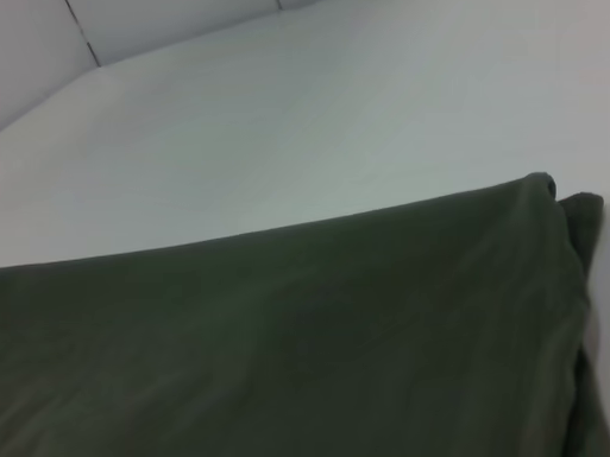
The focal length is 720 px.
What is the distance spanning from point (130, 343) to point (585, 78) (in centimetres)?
33.5

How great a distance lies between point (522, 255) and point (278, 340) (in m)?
0.12

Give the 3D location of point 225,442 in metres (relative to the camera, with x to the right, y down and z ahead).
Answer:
(-0.033, 0.087, 0.295)

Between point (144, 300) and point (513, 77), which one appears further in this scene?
point (513, 77)

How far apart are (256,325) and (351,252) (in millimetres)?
67

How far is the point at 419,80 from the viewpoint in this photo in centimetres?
60.1

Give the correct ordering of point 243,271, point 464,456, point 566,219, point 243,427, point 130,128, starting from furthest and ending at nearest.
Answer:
point 130,128 → point 243,271 → point 566,219 → point 243,427 → point 464,456

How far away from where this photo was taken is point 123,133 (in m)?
0.81

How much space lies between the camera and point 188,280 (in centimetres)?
43.2

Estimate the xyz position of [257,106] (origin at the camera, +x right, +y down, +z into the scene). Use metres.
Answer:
(-0.047, -0.122, 0.714)

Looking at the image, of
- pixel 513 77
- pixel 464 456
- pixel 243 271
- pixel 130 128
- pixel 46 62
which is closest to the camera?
pixel 464 456

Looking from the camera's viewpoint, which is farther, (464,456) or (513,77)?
(513,77)

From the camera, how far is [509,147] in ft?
1.43

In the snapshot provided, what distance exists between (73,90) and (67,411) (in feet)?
2.91

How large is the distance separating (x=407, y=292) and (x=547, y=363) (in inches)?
3.31

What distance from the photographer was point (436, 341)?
0.991ft

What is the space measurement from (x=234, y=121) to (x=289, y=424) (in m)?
0.45

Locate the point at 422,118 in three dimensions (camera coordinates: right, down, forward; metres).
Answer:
(0.086, -0.081, 0.528)

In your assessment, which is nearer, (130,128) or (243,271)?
(243,271)

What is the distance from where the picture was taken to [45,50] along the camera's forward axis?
117.8 centimetres

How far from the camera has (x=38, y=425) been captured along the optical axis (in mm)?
357

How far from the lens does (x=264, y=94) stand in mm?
737

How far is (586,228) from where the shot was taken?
332 millimetres
